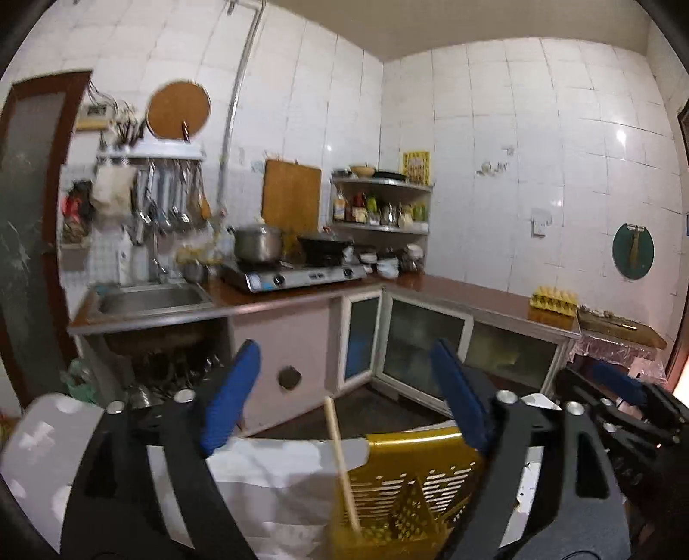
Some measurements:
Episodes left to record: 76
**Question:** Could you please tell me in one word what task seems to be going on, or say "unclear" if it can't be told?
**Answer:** Unclear

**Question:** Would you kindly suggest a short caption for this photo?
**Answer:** Gripper in a tiled kitchen

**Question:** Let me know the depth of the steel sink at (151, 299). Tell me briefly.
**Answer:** From the viewpoint of this photo, the steel sink at (151, 299) is 33.8 inches away.

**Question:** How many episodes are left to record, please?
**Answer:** 76 episodes

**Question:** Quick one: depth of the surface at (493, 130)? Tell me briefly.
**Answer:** Relative to the camera, the surface at (493, 130) sits at a depth of 57.3 inches.

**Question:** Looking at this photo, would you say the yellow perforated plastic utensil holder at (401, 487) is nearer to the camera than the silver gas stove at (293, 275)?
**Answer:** yep

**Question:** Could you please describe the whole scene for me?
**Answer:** A two-fingered gripper with blue pads is in the foreground, near a yellow perforated plastic container with a thin stick in it. Behind it is a kitchen with white tiled walls, a brown counter, a metal sink and a stove with cookware on top. Utensils hang on the wall above the sink, and corner shelves hold bottles and jars.

